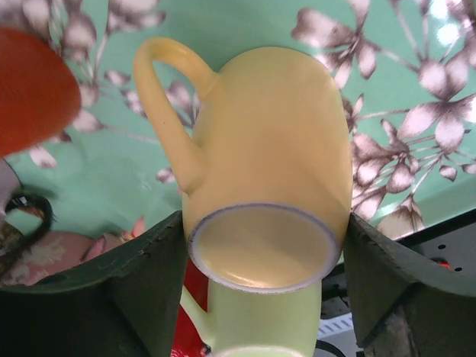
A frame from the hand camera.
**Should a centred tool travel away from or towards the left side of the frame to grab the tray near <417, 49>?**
away from

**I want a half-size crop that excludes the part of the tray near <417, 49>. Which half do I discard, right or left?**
right

